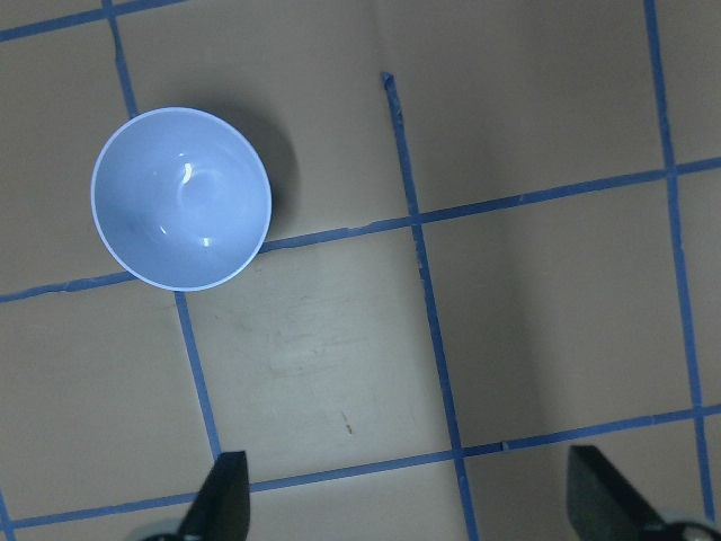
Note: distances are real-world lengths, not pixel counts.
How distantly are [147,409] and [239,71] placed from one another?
1.118ft

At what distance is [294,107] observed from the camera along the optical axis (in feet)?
1.575

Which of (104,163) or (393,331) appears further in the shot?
(393,331)

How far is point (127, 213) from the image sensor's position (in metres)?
0.459

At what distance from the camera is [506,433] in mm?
517

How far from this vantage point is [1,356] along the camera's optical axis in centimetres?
51.7

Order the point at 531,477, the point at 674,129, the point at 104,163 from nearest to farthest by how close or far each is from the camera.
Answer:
the point at 104,163
the point at 674,129
the point at 531,477

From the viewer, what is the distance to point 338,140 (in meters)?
0.483

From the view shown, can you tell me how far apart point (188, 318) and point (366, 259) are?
0.600 ft

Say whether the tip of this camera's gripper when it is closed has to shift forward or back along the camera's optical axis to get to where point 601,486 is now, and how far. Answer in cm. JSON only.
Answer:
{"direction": "back", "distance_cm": 3.6}

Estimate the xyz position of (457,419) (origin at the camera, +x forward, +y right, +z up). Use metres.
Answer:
(0.516, 0.092, -0.149)

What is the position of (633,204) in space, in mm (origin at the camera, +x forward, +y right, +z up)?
(485, 250, 61)

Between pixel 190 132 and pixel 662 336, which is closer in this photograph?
pixel 190 132

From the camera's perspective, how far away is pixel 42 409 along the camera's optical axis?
52.4 centimetres

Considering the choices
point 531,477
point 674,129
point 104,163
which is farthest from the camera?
point 531,477

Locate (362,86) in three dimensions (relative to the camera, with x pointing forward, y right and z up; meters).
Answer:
(0.476, -0.003, 0.168)

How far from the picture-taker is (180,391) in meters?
0.518

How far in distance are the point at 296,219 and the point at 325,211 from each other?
28 mm

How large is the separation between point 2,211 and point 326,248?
1.025ft

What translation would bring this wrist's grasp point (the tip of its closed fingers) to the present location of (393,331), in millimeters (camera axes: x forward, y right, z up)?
(345, 16, -2)

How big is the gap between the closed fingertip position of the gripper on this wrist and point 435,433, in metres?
0.377

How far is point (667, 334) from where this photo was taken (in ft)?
1.642

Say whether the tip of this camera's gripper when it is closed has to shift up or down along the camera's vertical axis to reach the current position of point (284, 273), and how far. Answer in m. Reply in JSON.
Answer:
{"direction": "up", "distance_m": 0.055}

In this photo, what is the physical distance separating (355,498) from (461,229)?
29.1cm

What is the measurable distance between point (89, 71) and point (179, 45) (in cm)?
8.8

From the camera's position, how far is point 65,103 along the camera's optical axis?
1.585ft
